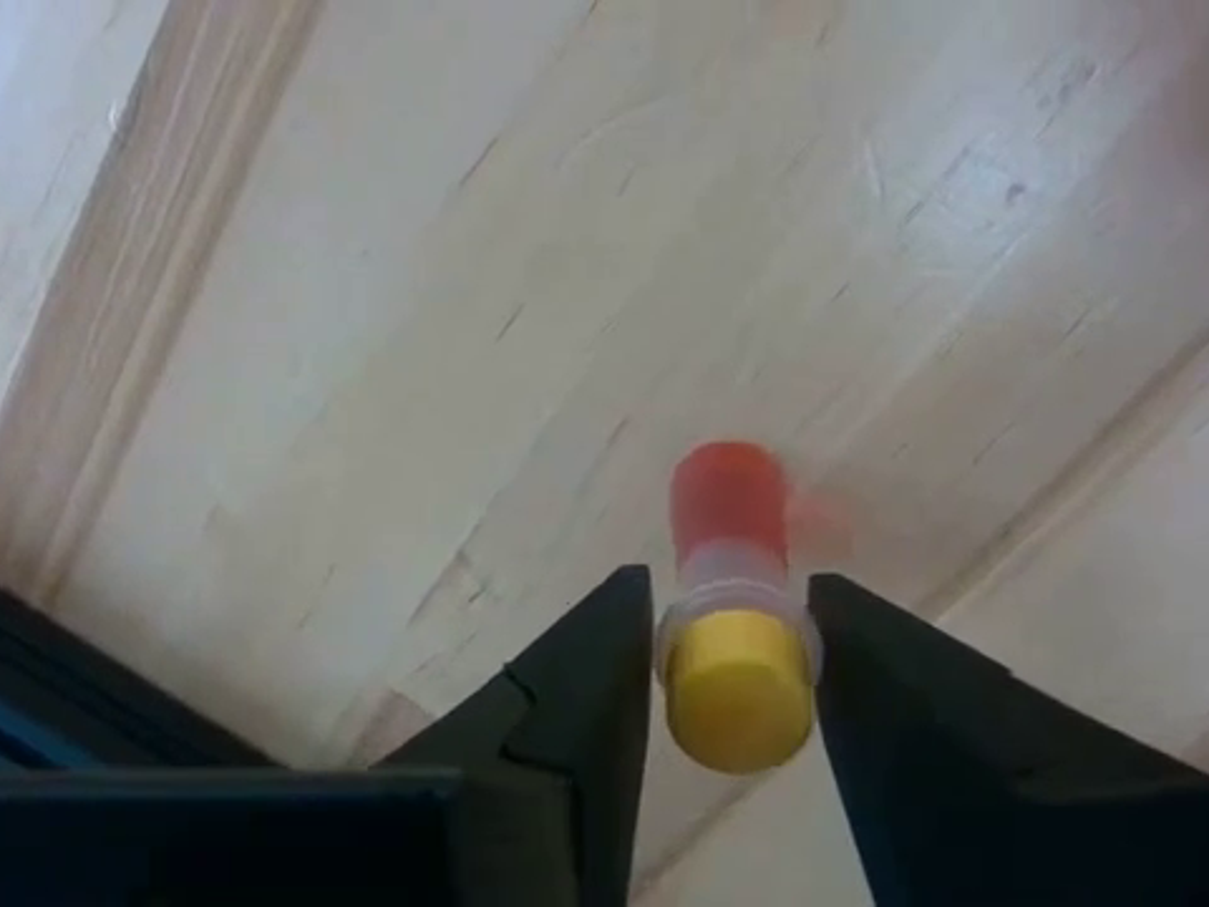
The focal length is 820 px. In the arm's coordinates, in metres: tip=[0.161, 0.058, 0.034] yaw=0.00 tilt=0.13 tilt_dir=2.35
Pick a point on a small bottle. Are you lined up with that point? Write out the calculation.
Small bottle: at (729, 605)
Spot straight below the gripper: (732, 603)
Offset right in the image ≈ 0.000 m
Offset up in the image ≈ 0.009 m
Image right, in the arm's axes = (cos(yaw), sin(yaw)) = (cos(0.00), sin(0.00)) = (1.000, 0.000)
Image up, in the arm's axes = (-sin(yaw), cos(yaw)) = (0.000, 1.000)
Move = offset right · image right + offset up · image up = 0.000 · (1.000, 0.000) + 0.009 · (0.000, 1.000) = (0.000, 0.009) m
Target = tip + move = (0.161, 0.058) + (0.000, 0.009) = (0.161, 0.067) m
Length of the move = √(0.000² + 0.009²) = 0.009 m
Lined up (within 0.02 m)? 0.009 < 0.02, so yes
